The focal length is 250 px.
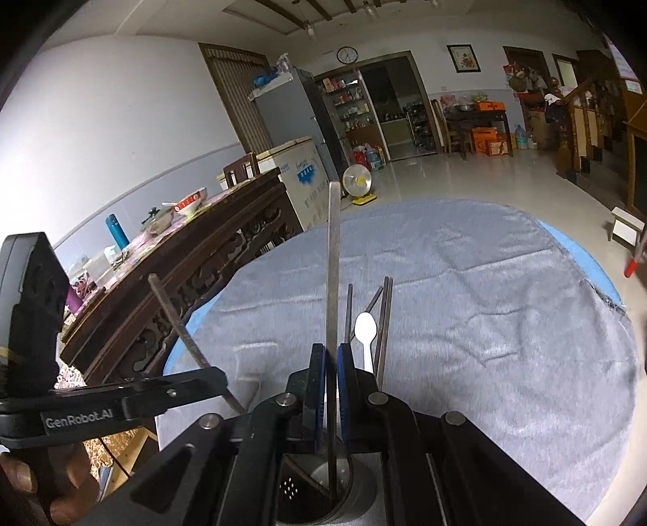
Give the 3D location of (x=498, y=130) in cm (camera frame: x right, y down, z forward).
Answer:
(274.9, -248.0, 270.1)

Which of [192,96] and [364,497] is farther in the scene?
[192,96]

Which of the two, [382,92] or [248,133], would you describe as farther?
[382,92]

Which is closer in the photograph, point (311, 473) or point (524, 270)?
point (311, 473)

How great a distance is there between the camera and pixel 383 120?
408.4 centimetres

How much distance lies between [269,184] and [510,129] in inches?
178.75

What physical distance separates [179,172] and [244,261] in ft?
4.647

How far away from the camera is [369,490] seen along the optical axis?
6.89 inches

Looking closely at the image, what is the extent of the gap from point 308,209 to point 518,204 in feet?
6.158

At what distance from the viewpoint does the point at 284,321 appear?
43.7cm

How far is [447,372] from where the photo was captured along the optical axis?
25.3 cm

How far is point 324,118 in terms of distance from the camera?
2.664 m

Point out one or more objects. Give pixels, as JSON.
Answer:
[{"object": "perforated metal holder", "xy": [320, 494]}]

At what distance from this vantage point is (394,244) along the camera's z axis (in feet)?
1.684

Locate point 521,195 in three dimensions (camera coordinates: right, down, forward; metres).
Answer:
(1.807, -0.837, 1.691)

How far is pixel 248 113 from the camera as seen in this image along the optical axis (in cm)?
227.4

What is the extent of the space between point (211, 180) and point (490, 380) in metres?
2.272

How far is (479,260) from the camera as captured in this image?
378mm
